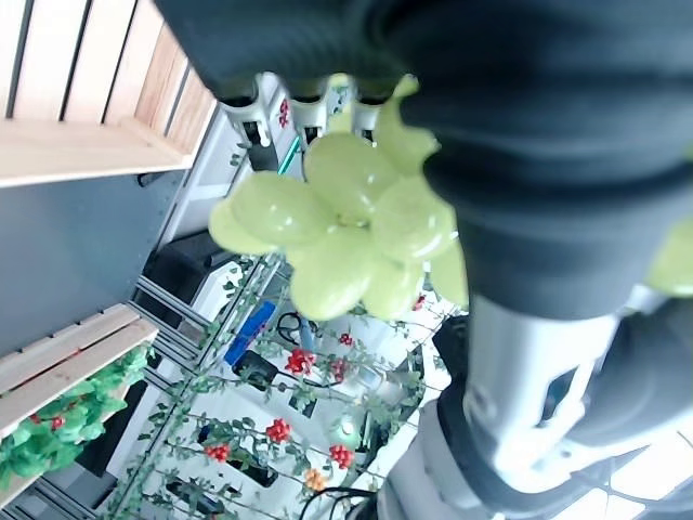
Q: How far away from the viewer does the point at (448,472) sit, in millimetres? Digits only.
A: 204
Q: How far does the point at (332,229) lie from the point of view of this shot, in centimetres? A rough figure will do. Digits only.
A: 13
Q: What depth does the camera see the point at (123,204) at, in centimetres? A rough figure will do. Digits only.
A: 55
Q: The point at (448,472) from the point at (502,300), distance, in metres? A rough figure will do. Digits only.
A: 0.17
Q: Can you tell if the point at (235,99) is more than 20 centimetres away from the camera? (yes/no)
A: no
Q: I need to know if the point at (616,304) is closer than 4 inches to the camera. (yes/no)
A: yes
